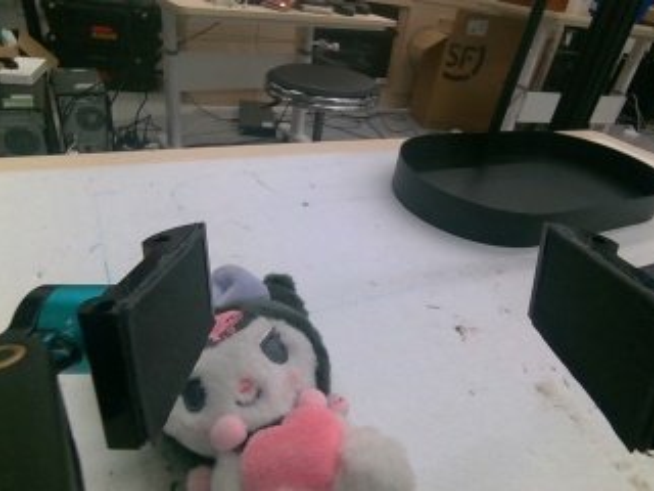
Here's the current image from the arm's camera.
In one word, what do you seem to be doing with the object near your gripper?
Grasping
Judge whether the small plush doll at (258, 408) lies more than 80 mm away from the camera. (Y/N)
Y
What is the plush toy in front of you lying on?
The plush toy is lying on a white tabletop.
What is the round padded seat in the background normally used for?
It is a stool, normally used for sitting on.
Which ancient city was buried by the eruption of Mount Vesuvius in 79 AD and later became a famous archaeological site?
The Roman city of Pompeii was buried by that eruption.
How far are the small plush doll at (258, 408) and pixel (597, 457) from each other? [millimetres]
154 mm
